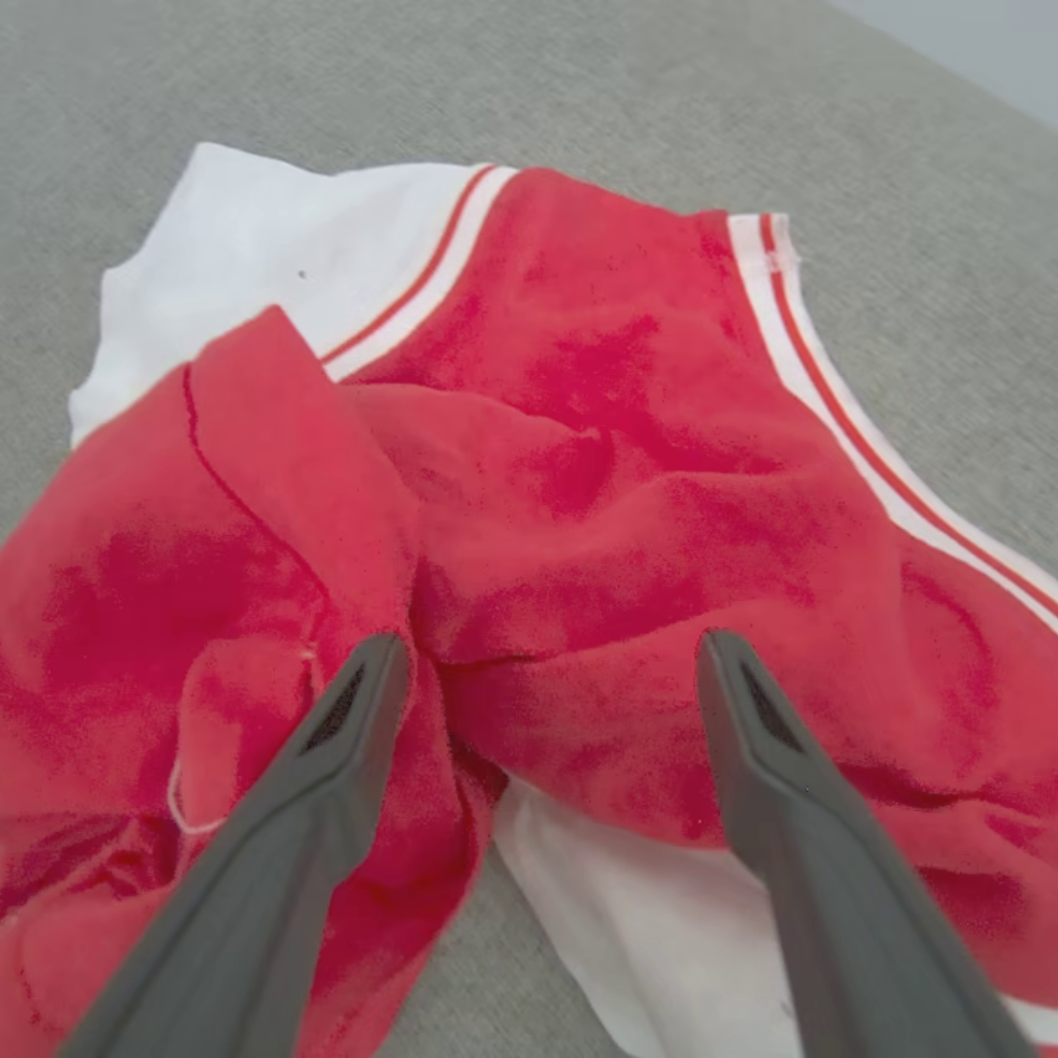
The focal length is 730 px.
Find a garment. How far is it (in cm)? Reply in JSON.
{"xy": [472, 423], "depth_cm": 18.2}
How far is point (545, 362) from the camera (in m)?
0.20
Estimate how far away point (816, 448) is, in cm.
17.3
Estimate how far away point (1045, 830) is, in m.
0.15
